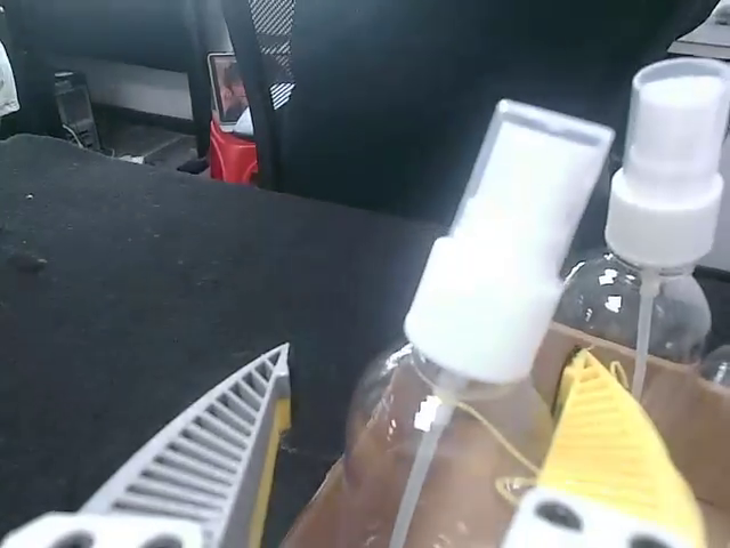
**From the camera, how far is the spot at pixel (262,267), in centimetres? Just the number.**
33.1

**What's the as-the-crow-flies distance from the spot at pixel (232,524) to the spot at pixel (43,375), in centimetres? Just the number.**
22.0

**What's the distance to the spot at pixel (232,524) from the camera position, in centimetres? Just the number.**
8.1

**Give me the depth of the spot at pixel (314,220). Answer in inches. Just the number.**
14.9

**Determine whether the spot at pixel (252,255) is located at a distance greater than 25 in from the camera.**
nope

